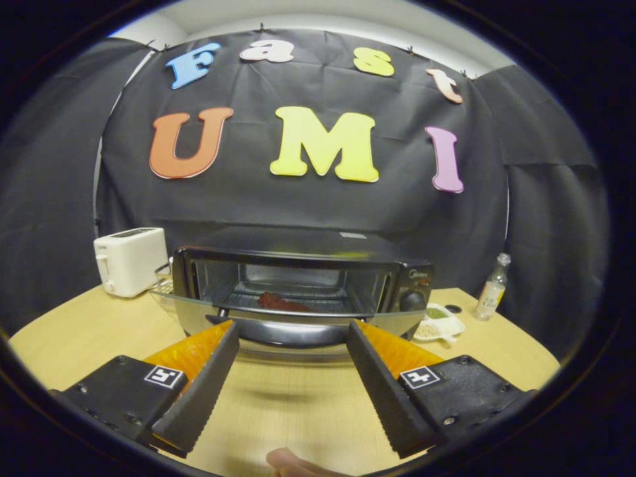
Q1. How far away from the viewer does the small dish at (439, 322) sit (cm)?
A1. About 38.3 cm

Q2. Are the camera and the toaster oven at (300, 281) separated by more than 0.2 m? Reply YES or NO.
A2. YES

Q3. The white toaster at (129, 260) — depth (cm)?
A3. About 34.5 cm

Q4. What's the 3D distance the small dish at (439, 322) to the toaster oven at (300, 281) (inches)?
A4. About 13.5 in

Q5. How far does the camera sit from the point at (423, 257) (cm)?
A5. About 69.4 cm

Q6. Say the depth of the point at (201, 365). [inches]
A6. About 3.0 in

